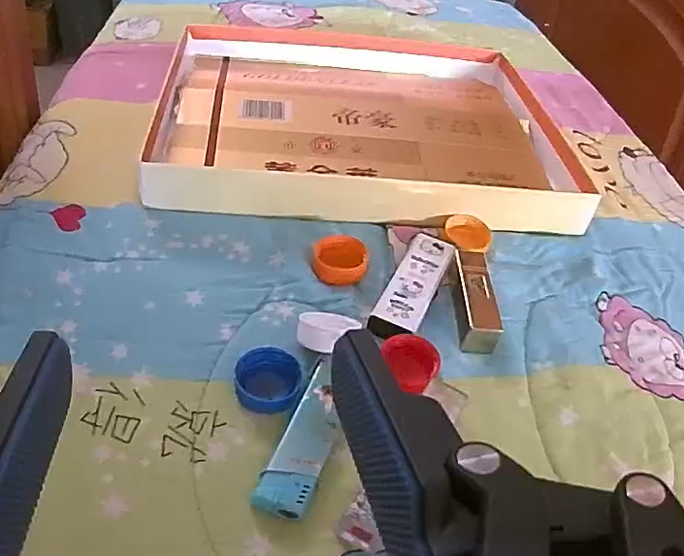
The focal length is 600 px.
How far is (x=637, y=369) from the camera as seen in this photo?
312 millimetres

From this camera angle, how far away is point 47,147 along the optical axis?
365mm

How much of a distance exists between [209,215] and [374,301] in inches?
4.41

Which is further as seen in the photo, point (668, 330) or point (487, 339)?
point (668, 330)

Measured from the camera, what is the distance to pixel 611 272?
36.9cm

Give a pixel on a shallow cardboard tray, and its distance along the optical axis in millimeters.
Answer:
[364,208], 358 millimeters

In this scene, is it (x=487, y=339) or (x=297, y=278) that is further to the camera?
(x=297, y=278)

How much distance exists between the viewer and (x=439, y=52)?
52.4 cm

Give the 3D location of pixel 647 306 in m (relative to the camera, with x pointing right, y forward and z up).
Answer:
(0.199, 0.350, -0.024)

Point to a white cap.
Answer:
(327, 332)

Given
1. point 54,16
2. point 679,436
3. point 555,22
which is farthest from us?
point 54,16

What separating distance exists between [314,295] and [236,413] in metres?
0.084

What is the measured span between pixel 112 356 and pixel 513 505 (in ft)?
0.745

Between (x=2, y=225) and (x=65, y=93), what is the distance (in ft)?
0.571

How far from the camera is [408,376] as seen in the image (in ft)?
0.929

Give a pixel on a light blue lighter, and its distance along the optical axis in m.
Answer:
(296, 443), 0.241 m

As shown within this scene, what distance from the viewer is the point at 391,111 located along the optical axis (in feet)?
1.516

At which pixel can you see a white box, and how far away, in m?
(410, 293), 0.315 m

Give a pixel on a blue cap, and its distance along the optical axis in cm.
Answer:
(265,376), 27.0 cm

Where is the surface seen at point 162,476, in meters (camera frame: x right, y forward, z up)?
(-0.069, 0.227, -0.083)

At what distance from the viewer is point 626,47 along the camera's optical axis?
867 mm

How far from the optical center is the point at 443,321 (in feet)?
1.040
